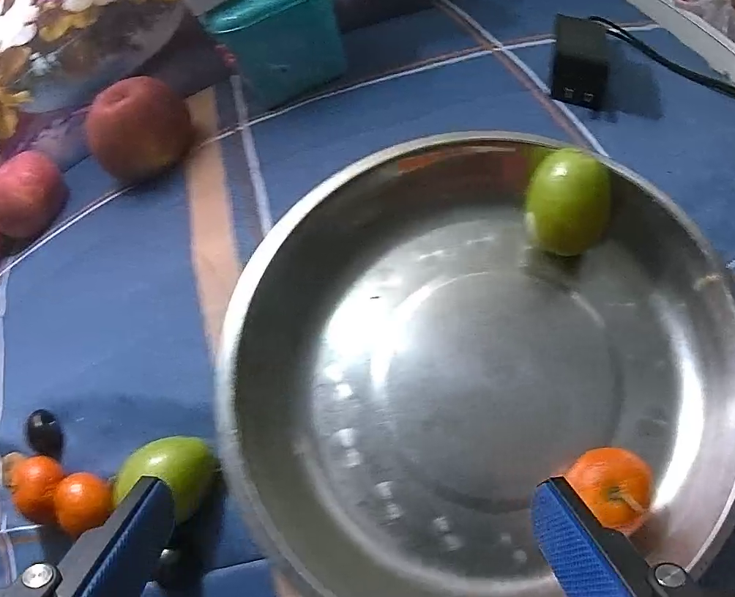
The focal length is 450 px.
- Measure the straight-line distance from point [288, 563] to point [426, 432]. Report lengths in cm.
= 8.1
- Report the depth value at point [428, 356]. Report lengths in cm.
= 20.4
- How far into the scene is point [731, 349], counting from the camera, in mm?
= 151
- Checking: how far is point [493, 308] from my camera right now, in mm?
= 209
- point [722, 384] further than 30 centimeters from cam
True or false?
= false
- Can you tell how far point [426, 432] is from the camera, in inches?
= 7.4
